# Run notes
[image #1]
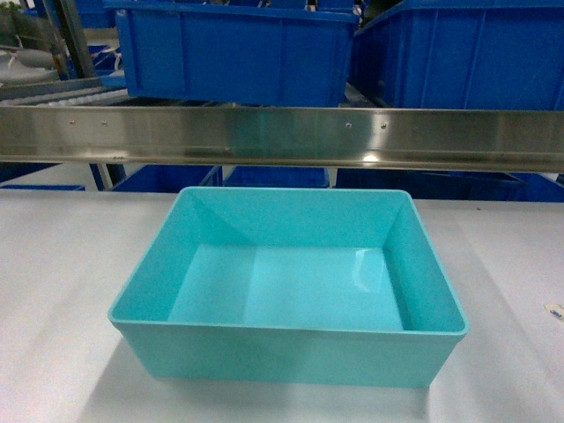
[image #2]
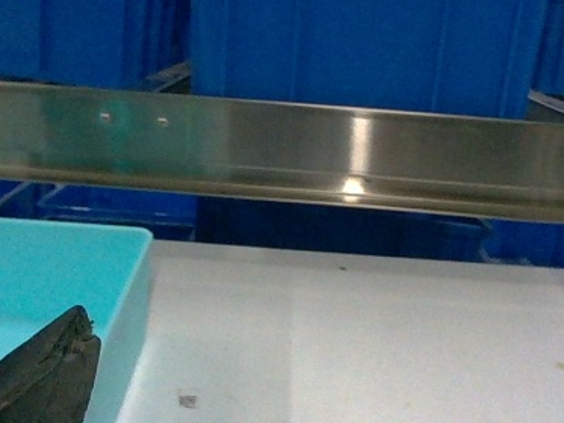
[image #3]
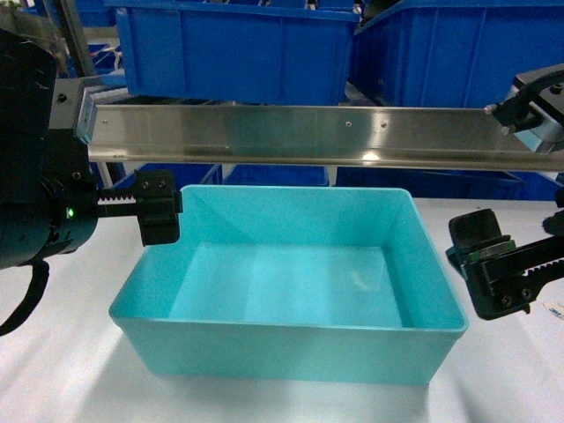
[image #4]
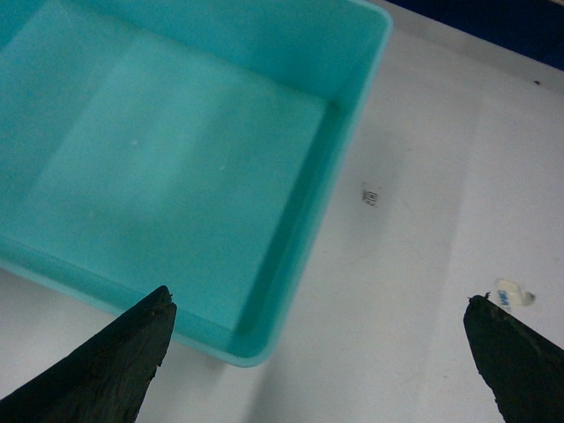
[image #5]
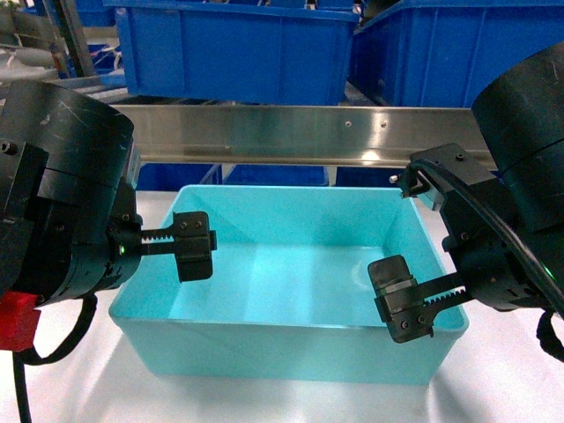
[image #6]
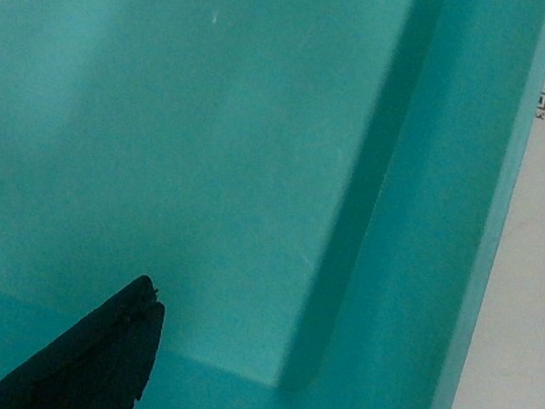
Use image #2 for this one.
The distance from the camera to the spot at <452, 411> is 48.1 cm.
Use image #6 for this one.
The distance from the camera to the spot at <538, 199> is 21.5 cm.
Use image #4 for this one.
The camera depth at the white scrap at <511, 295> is 29.4 cm.
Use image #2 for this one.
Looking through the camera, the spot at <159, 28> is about 73.9 cm away.
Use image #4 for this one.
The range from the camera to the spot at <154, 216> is 28.0 cm.
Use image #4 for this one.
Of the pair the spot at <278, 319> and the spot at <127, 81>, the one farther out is the spot at <127, 81>.
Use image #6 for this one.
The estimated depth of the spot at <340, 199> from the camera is 21.4 cm.
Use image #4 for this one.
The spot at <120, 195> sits 28.3 cm from the camera.
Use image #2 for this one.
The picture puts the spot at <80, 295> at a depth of 52.7 cm.
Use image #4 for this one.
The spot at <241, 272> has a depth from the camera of 27.3 cm.
